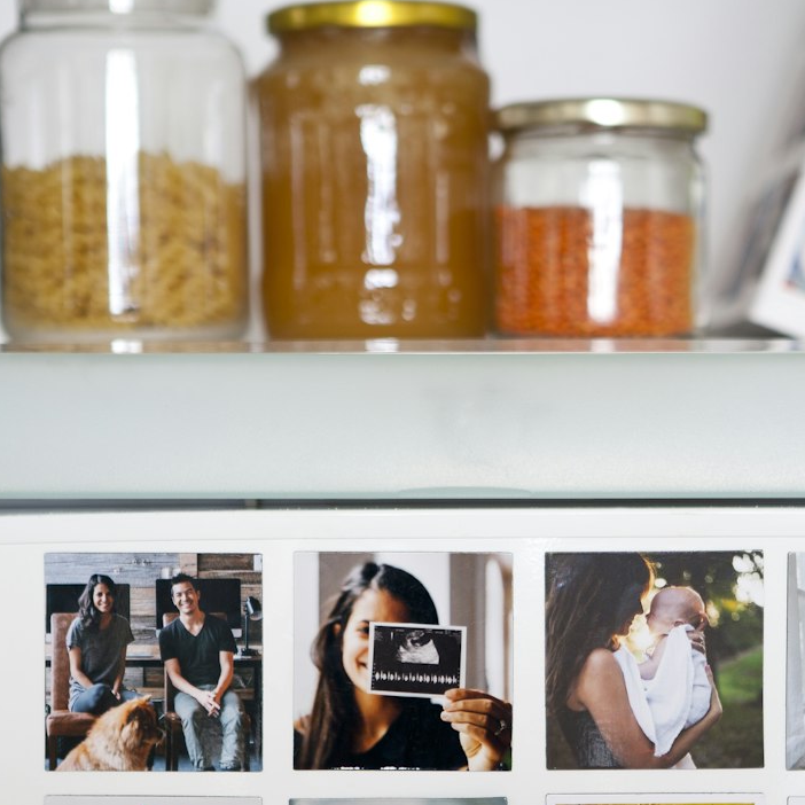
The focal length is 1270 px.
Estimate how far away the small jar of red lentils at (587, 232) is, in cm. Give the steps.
Edge pixels: (602, 97), (602, 338)
Real size: about 13.0 cm
Size in pixels = 338 - 97 = 241 px
Depth = focal length * real size / size in pixels = 1270 * 13.0 / 241 = 68.5 cm
